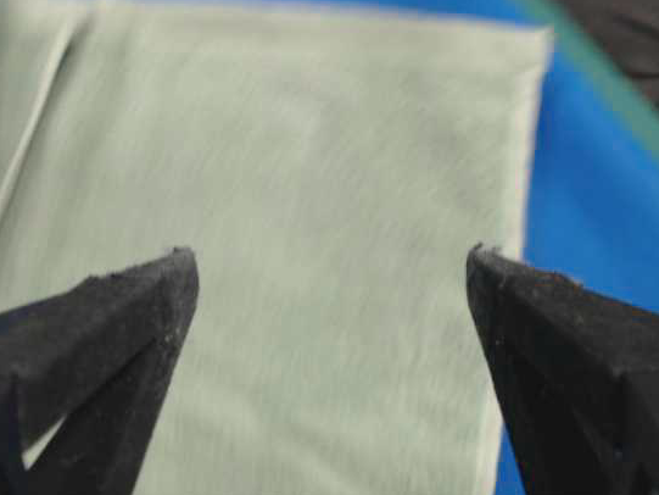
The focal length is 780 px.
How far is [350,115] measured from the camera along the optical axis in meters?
0.322

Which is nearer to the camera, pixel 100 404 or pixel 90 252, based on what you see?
pixel 100 404

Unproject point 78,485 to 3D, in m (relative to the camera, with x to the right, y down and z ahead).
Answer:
(-0.040, 0.038, 0.123)

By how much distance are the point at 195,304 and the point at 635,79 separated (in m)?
0.629

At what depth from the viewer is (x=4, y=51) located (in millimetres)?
343

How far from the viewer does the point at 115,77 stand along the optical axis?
0.342 meters

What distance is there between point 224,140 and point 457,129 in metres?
0.097

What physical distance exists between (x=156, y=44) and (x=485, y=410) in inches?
8.25

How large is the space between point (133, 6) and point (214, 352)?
0.532 feet

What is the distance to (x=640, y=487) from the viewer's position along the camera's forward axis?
0.299ft

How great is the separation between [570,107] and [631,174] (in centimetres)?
3.6

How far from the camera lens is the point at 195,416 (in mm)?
300

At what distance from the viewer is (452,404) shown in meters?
0.292

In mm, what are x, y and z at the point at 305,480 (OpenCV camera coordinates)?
(-9, 87, 289)

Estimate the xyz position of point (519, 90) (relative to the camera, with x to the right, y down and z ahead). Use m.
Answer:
(0.076, -0.062, 0.309)

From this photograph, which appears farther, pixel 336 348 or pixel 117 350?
pixel 336 348

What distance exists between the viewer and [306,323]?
0.306 meters

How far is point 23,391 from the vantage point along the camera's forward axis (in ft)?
0.297

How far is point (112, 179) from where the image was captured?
33.0 centimetres

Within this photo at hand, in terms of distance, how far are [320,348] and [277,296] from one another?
0.027m

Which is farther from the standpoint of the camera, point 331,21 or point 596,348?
point 331,21
